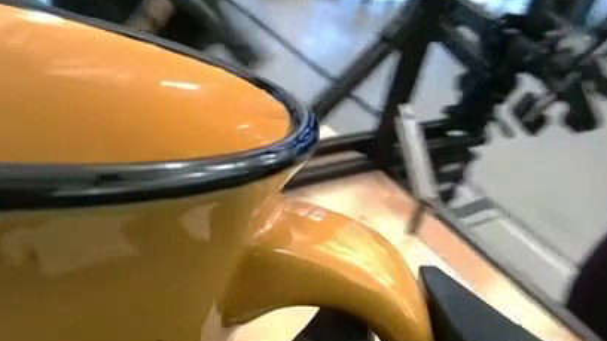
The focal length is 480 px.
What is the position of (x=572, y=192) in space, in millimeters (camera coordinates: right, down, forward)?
(1475, 119, 2513)

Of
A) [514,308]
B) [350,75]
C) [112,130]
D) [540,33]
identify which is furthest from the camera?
[540,33]

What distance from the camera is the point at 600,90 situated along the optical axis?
65.9 centimetres

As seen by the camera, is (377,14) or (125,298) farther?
(377,14)

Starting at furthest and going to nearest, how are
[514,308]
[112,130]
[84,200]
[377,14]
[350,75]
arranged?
[377,14], [350,75], [514,308], [112,130], [84,200]

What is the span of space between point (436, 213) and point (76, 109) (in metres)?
0.58

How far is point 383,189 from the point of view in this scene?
2.225 feet

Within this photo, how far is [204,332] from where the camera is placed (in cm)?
7.9

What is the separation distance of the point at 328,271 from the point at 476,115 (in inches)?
32.71

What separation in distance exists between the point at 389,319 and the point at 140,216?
42mm

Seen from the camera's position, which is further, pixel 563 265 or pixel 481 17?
pixel 563 265

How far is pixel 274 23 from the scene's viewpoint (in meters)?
3.80

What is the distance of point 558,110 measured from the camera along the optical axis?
28.27 inches

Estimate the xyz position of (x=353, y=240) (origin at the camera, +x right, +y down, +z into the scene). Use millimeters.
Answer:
(9, 13, 87)

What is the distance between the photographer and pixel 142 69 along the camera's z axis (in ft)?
0.41

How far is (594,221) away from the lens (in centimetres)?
231.7

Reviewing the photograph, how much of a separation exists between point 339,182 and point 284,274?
0.59m

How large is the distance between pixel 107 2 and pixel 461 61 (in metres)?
0.71

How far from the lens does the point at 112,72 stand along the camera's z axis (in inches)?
4.91

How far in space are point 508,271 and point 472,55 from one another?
410mm

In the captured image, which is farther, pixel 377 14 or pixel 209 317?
pixel 377 14

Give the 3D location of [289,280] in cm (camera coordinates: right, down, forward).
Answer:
(-0.2, 1.8, 8.0)

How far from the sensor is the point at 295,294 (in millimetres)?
80
